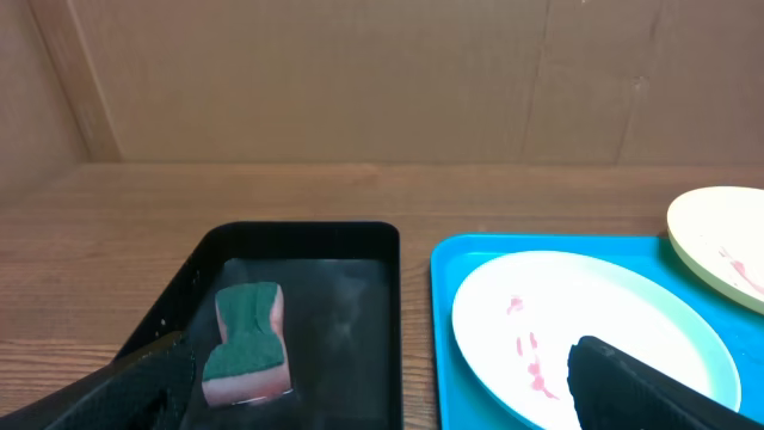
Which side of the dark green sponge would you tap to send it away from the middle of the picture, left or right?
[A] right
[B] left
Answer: A
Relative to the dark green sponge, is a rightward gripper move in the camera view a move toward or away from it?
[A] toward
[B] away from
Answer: B
